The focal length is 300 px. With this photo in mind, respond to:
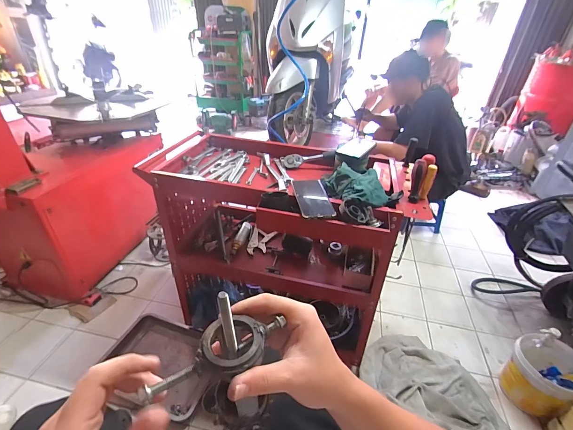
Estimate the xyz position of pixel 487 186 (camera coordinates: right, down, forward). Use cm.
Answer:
(131.6, -19.0, 192.3)

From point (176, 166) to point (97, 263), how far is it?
0.810m

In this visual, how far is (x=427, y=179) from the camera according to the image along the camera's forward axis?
72.5 cm

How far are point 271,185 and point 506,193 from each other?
1839mm

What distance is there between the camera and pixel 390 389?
0.905 meters

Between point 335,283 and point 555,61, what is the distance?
1.958m

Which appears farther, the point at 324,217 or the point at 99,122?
the point at 99,122

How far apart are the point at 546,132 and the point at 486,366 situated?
1521mm

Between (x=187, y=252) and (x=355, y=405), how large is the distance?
2.780 ft

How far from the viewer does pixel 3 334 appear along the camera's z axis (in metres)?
1.128

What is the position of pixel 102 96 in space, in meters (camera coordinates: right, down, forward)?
(-0.800, -0.519, 1.308)

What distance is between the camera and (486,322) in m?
1.210

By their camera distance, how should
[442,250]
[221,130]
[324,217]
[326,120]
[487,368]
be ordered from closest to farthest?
1. [324,217]
2. [487,368]
3. [442,250]
4. [326,120]
5. [221,130]

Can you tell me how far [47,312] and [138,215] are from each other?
541 millimetres

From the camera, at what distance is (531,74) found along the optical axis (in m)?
1.935

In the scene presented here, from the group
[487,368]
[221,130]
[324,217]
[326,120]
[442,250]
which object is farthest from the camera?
[221,130]

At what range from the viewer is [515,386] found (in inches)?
38.10

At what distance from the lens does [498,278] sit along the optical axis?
4.507 feet

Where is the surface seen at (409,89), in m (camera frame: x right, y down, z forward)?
(0.588, -0.597, 1.399)

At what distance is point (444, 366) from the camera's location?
1024 millimetres

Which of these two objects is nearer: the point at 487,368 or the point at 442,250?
the point at 487,368

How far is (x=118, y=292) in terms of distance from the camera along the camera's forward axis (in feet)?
4.278

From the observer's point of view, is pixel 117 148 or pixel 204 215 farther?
pixel 117 148
